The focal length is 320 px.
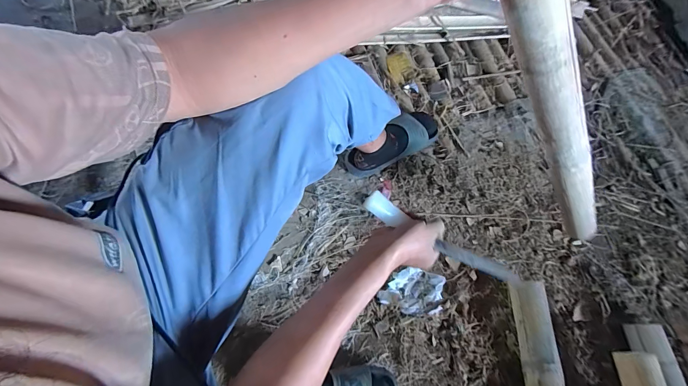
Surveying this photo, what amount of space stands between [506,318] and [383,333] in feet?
0.941

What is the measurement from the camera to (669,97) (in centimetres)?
106.2

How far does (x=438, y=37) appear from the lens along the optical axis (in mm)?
1047

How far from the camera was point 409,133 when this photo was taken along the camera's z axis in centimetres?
87.0

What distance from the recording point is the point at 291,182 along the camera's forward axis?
40.3cm

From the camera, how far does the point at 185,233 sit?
41.0 cm

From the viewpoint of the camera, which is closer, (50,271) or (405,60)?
(50,271)

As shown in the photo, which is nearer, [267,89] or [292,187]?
[267,89]

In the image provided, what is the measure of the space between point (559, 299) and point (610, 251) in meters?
0.227

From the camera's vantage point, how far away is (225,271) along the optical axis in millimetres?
419

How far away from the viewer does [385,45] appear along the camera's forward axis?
3.381 ft

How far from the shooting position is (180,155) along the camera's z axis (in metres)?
0.395

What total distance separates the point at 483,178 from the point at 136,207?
817 millimetres

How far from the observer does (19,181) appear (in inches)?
9.49

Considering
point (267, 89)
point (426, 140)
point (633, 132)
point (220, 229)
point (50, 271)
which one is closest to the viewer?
point (50, 271)

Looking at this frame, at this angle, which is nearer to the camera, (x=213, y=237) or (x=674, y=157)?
(x=213, y=237)

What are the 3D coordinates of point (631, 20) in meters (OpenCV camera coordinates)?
(1.021, -0.613, 1.147)

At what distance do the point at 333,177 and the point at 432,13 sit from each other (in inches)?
24.35

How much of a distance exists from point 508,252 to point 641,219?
427 mm

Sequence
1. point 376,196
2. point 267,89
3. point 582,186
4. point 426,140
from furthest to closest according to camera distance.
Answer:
point 426,140 → point 582,186 → point 376,196 → point 267,89

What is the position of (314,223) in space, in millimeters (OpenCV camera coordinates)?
(-76, 77, 822)

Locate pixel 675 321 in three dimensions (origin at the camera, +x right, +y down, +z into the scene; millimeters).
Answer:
(737, 286, 718)

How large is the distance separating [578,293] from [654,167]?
0.514 metres
